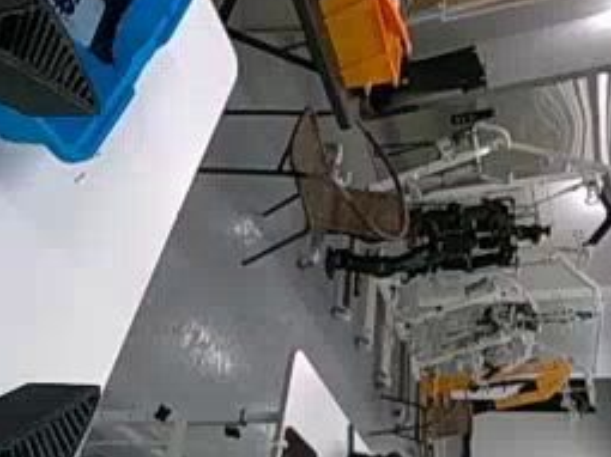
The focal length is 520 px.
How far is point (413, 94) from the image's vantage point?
5.102m

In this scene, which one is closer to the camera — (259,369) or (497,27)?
(259,369)

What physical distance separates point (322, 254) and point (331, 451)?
7.391 ft

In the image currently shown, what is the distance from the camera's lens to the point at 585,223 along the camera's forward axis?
4584mm

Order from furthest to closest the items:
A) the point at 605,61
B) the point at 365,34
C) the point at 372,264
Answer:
the point at 605,61
the point at 372,264
the point at 365,34

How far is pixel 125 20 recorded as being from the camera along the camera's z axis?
21.44 inches

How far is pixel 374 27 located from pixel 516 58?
393.1 centimetres

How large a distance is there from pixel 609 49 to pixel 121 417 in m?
4.800

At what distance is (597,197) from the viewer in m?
3.003

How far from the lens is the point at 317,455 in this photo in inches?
44.58

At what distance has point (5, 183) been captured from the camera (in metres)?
0.419

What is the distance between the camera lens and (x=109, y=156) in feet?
1.779

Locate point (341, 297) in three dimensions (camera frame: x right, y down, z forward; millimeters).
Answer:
(249, 495, 3692)

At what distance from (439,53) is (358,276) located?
2.583 meters

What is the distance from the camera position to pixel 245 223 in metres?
2.534

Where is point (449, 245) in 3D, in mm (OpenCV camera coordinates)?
(873, 105, 3218)

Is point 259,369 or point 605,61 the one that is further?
point 605,61

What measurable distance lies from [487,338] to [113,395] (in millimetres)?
4004

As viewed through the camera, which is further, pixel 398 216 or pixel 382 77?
pixel 398 216

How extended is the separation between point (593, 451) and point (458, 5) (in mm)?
5895

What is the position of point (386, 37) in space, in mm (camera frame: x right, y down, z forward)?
(223, -531, 1468)

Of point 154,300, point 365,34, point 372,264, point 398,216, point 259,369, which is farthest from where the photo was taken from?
point 372,264

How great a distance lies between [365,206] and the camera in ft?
7.526
